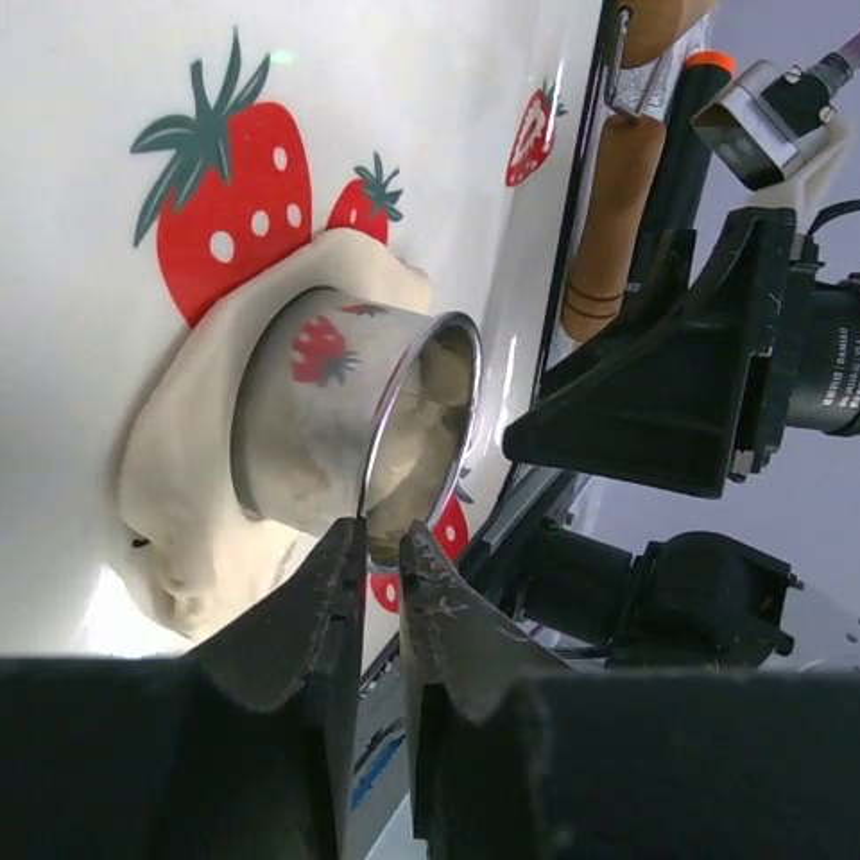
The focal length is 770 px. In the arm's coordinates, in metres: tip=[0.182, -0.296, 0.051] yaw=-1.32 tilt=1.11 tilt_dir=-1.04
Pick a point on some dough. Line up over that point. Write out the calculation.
Dough: at (172, 477)
Where the gripper would land: (277, 498)
Gap right in the image ≈ -0.015 m
Gap up in the image ≈ 0.012 m
Image right, in the arm's axes = (cos(yaw), sin(yaw)) = (cos(-1.32), sin(-1.32)) = (0.248, -0.969)
Image up, in the arm's axes = (-sin(yaw), cos(yaw)) = (0.969, 0.248)
Move = gap right * image right + gap up * image up = -0.015 * (0.248, -0.969) + 0.012 * (0.969, 0.248) = (0.008, 0.018) m
Goal = tip + move = (0.182, -0.296) + (0.008, 0.018) = (0.190, -0.278) m
Length of the move = sqrt(0.008^2 + 0.018^2) = 0.01970 m
Lined up before the move (within 0.02 m)? 0.01970 < 0.02, so yes
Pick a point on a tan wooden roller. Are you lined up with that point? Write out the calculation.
Tan wooden roller: at (611, 197)
Where the gripper would land: (277, 498)
Gap right in the image ≈ 0.281 m
Gap up in the image ≈ -0.020 m, ignoring height (the point only appears above the landing spot because of the viewpoint)
Image right, in the arm's axes = (cos(yaw), sin(yaw)) = (cos(-1.32), sin(-1.32)) = (0.248, -0.969)
Image up, in the arm's axes = (-sin(yaw), cos(yaw)) = (0.969, 0.248)
Move = gap right * image right + gap up * image up = 0.281 * (0.248, -0.969) + (-0.020) * (0.969, 0.248) = (0.050, -0.277) m
Goal = tip + move = (0.182, -0.296) + (0.050, -0.277) = (0.232, -0.573) m
Length of the move = sqrt(0.050^2 + (-0.277)^2) = 0.281 m
Lined up (within 0.02 m)? 0.281 >= 0.02, so no
